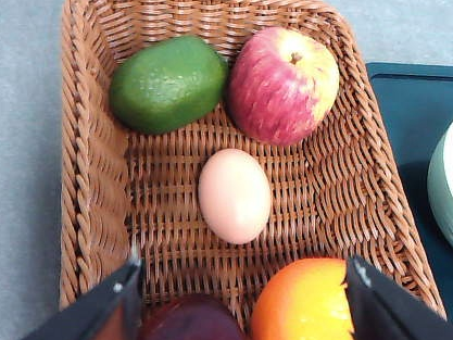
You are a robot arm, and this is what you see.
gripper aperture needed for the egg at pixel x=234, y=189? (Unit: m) 0.043 metres
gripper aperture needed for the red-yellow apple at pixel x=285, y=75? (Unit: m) 0.066 metres
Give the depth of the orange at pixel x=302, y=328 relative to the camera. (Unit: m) It's about 0.245 metres away.
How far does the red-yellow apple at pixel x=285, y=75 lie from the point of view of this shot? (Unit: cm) The depth is 29.9 centimetres.
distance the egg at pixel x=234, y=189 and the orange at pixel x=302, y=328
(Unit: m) Somewhere around 0.088 metres.
